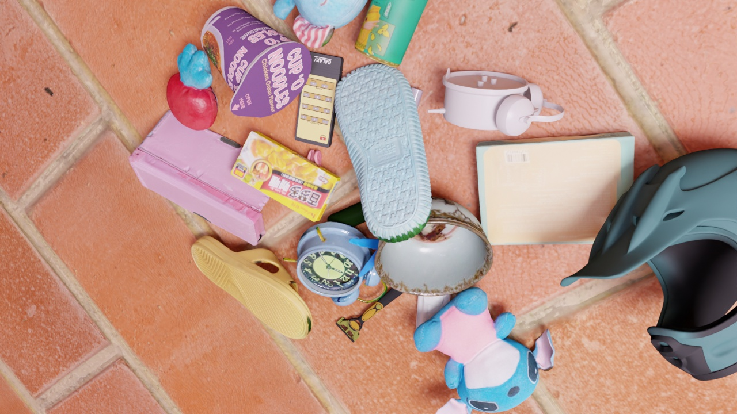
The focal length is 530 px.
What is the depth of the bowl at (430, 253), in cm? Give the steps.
Opposite edges: (389, 286), (474, 216)
Physical size parallel to the image plane ≈ 15.5 cm
Apparent size = √((474 - 389)² + (286 - 216)²) = 110 px
Depth = focal length × physical size / apparent size = 530 × 15.5 / 110 = 74.7 cm
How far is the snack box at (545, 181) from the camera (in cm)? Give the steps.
Opposite edges: (477, 179), (633, 179)
Physical size parallel to the image plane ≈ 20.9 cm
Apparent size = 633 - 477 = 156 px
Depth = focal length × physical size / apparent size = 530 × 20.9 / 156 = 71.0 cm
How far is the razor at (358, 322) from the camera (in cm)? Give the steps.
Opposite edges: (346, 336), (394, 289)
Physical size parallel to the image plane ≈ 10.9 cm
Apparent size = √((394 - 346)² + (336 - 289)²) = 67 px
Depth = focal length × physical size / apparent size = 530 × 10.9 / 67 = 86.2 cm
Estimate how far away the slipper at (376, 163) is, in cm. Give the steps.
Opposite edges: (363, 66), (411, 237)
Physical size parallel to the image plane ≈ 23.8 cm
Apparent size = √((411 - 363)² + (237 - 66)²) = 178 px
Depth = focal length × physical size / apparent size = 530 × 23.8 / 178 = 70.9 cm
